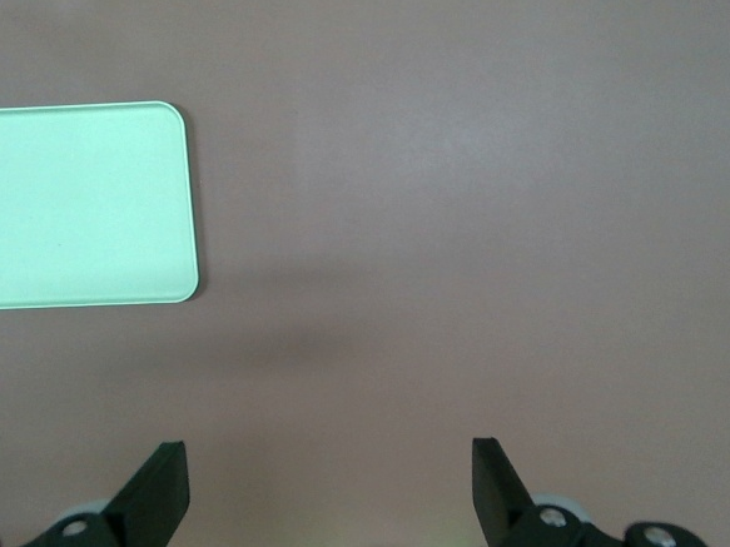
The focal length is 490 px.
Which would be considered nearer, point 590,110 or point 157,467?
point 157,467

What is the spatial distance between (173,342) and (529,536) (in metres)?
0.66

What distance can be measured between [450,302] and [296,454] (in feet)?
1.03

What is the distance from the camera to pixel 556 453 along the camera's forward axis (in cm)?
69.5

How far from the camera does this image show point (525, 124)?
622 millimetres

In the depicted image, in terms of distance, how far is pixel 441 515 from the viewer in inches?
28.11

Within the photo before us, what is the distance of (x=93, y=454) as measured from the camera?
2.331 feet

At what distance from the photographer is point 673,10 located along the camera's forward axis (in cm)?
59.7

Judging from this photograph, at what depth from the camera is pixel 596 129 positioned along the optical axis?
62.2cm

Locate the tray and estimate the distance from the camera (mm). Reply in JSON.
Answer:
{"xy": [78, 207], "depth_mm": 647}

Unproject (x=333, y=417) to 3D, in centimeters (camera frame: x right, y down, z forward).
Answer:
(-4.5, 20.6, 69.3)

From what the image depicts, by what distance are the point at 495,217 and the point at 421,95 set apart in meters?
0.18

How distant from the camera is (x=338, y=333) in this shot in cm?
67.3

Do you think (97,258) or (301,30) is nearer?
(301,30)

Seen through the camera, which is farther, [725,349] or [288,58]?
[725,349]

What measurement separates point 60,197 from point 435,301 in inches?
20.68

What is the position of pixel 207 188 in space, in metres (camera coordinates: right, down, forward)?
(-0.211, -0.114, 0.643)

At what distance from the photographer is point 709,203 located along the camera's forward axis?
0.63 meters
